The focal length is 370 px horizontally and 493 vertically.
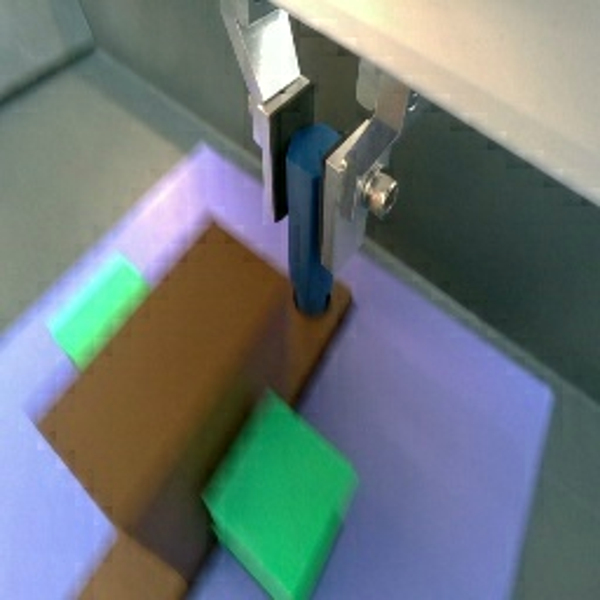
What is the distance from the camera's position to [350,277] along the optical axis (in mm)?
201

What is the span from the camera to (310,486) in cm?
10.0

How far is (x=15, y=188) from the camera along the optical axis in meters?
0.30

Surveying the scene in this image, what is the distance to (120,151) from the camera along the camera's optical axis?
12.62 inches

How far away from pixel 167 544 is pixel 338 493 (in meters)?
0.05

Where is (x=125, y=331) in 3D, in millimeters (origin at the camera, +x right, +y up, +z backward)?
(-42, -6, -92)

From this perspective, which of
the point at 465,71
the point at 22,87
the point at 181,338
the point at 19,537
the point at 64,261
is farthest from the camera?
the point at 22,87

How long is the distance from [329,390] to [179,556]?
8.5 cm

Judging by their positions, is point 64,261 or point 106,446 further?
point 64,261

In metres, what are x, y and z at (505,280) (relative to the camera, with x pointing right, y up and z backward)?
(0.139, 0.010, -0.239)

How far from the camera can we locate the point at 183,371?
87 millimetres

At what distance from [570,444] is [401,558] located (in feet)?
0.49

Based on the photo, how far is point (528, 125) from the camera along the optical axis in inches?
2.40

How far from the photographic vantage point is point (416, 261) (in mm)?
271

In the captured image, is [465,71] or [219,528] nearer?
[465,71]

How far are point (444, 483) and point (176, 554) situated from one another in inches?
4.31

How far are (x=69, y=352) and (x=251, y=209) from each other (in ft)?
0.42

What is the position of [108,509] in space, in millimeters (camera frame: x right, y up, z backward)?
(-37, -32, -73)

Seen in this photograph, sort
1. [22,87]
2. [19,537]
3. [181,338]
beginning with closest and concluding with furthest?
[181,338] < [19,537] < [22,87]

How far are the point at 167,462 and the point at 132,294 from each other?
6.0 cm

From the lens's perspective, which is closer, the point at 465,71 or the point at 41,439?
the point at 465,71

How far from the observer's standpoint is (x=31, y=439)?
0.16 m

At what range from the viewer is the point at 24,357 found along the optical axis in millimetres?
172
